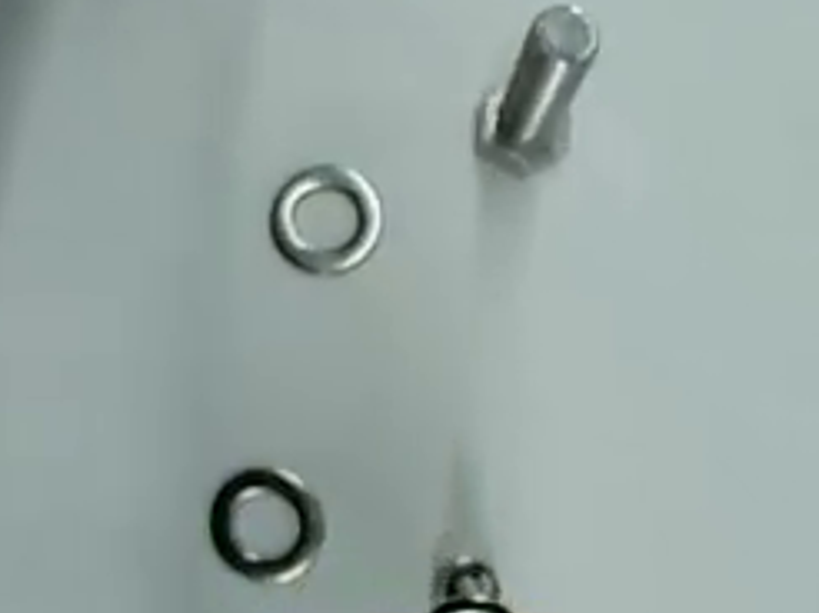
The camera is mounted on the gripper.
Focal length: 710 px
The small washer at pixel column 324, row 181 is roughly four centimetres across.
